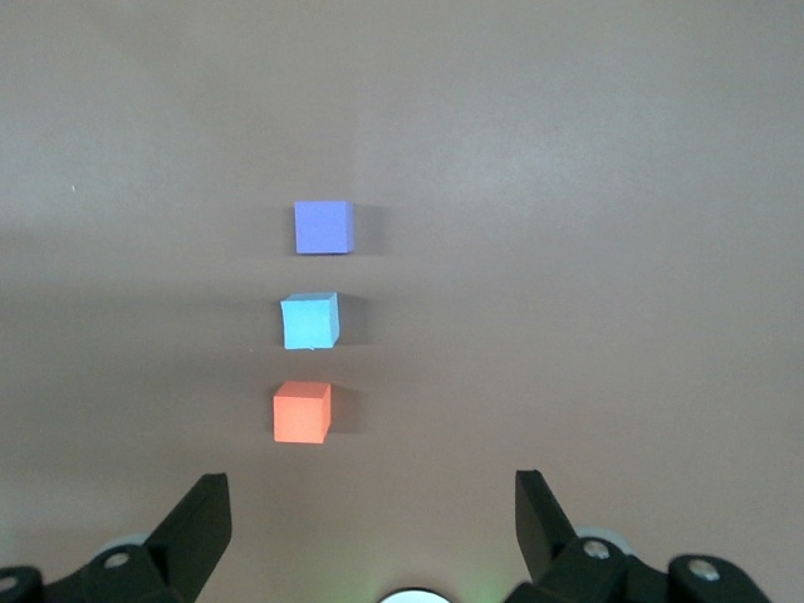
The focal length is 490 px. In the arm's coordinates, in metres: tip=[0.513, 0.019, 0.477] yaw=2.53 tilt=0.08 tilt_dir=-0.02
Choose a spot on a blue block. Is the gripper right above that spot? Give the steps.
Blue block: at (324, 222)
Going straight down, the gripper lands at: (416, 291)
Error right in the image: about -0.104 m
Error up in the image: about 0.089 m
Image right, in the arm's axes = (cos(yaw), sin(yaw)) = (cos(2.53), sin(2.53)) = (-0.819, 0.574)
Image up, in the arm's axes = (-sin(yaw), cos(yaw)) = (-0.574, -0.819)
Move = error right * image right + error up * image up = -0.104 * (-0.819, 0.574) + 0.089 * (-0.574, -0.819) = (0.034, -0.133) m
New position = tip + move = (0.513, 0.019) + (0.034, -0.133) = (0.547, -0.114) m
Distance to move = sqrt(0.034^2 + (-0.133)^2) = 0.137 m
Lined up (within 0.02 m)? 0.137 >= 0.02, so no
